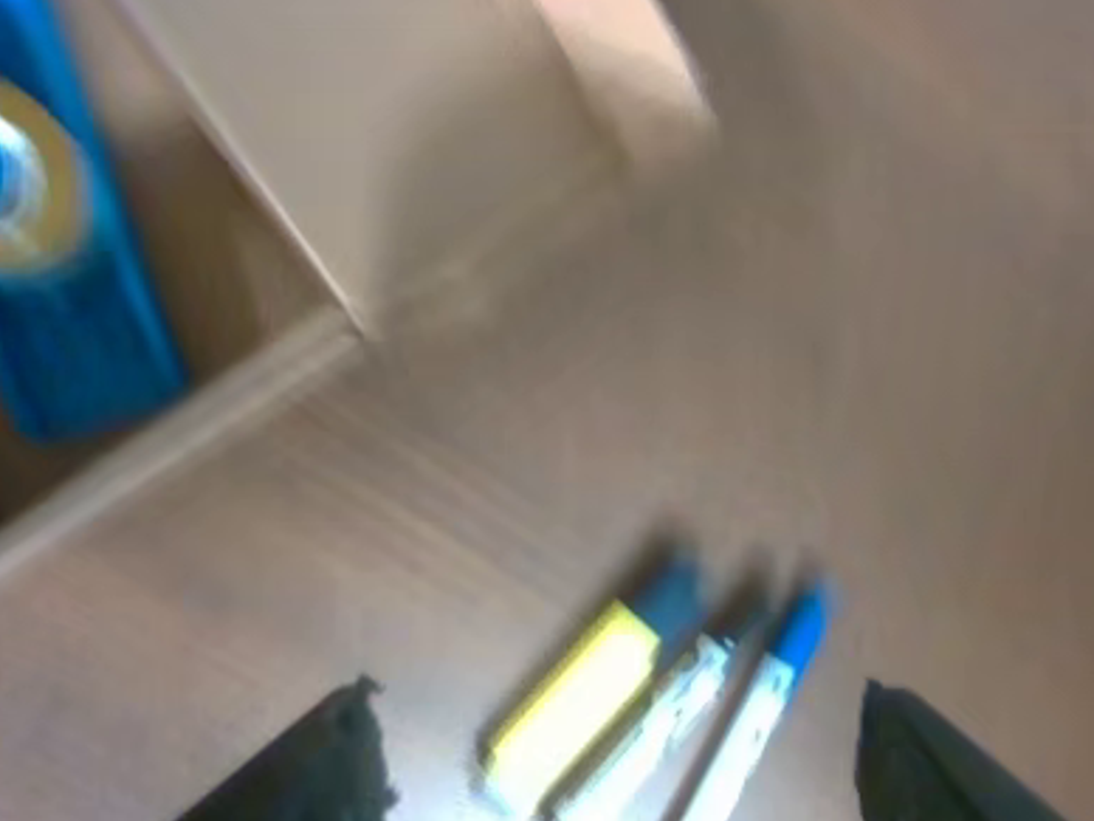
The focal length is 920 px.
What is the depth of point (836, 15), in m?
0.39
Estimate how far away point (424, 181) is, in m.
0.27
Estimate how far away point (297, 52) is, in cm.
25.3
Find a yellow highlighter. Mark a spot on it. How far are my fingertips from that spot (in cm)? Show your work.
Where the fingertips would meet: at (624, 730), depth: about 9.5 cm
Yellow highlighter: at (542, 734), depth: about 35.0 cm
Forward = object depth - fingertip depth = 35.0 - 9.5 = 25.5 cm
Right of the fingertips: about -3.2 cm
Down from the fingertips: about 9.6 cm
Distance = sqrt(forward^2 + right^2 + down^2) = sqrt(25.5^2 + (-3.2)^2 + 9.6^2) = 27.4 cm
